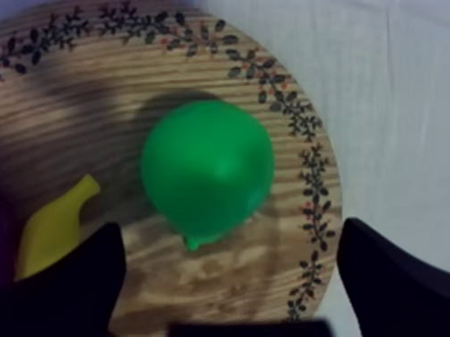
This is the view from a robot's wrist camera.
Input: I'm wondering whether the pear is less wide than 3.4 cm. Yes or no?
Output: no
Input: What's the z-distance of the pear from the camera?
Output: 16.9 cm
